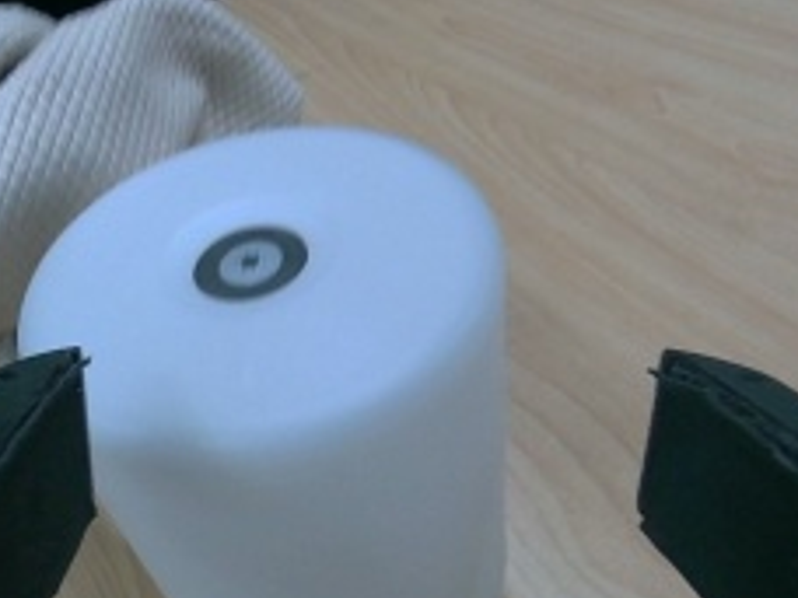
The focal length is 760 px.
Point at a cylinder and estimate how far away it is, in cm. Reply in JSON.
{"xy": [295, 449], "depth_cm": 10.8}
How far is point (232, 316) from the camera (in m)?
0.119
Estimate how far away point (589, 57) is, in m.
0.376
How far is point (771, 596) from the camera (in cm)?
7.6
